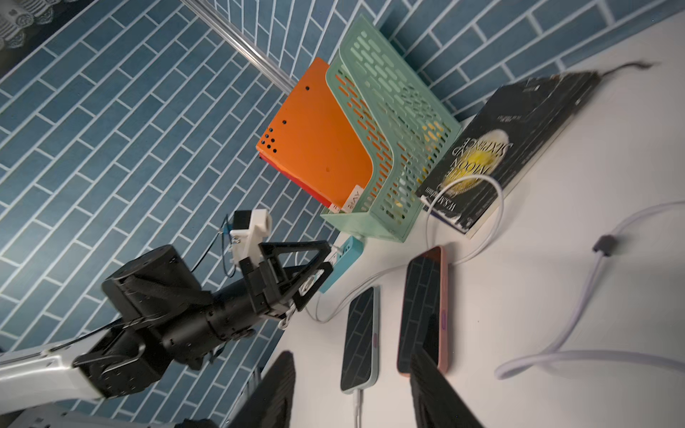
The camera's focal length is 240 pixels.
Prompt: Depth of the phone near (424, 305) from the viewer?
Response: around 11.6 inches

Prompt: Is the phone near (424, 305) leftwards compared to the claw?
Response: no

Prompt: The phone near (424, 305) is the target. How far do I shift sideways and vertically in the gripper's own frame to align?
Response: 3.7 inches to the right and 5.1 inches down

